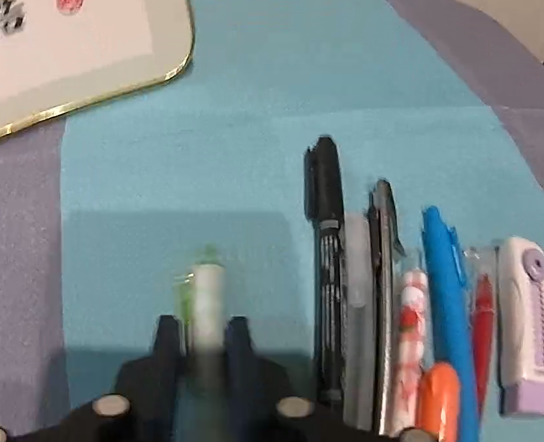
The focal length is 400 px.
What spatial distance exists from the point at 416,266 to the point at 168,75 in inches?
5.76

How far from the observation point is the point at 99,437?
6.3 cm

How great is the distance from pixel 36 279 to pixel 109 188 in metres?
0.048

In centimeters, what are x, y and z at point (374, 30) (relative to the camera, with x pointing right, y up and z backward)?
(7.9, 13.8, -26.5)

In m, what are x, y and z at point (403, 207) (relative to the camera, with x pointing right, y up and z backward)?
(0.058, 0.006, -0.170)

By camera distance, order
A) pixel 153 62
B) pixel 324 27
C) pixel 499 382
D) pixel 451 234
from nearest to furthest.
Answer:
pixel 499 382, pixel 451 234, pixel 153 62, pixel 324 27

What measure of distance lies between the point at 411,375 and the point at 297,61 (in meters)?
0.178

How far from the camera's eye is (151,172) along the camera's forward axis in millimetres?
159

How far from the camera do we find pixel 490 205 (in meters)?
0.182

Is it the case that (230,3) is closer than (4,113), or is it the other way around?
(4,113)

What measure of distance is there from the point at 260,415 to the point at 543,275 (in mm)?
140

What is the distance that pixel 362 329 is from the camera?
0.129m

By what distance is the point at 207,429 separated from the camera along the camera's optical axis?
0.107m

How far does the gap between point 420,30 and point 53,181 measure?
0.941ft

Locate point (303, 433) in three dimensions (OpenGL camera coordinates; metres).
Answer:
(0.007, -0.041, -0.071)

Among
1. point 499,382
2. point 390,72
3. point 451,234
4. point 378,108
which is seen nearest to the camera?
point 499,382

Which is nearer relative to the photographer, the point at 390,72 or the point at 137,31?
the point at 137,31

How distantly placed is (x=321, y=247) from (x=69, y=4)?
15.2 centimetres

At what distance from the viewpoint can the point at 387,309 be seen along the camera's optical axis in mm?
133

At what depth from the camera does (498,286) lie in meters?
0.154

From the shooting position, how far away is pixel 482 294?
14.7cm

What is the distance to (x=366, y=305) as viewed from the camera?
135mm
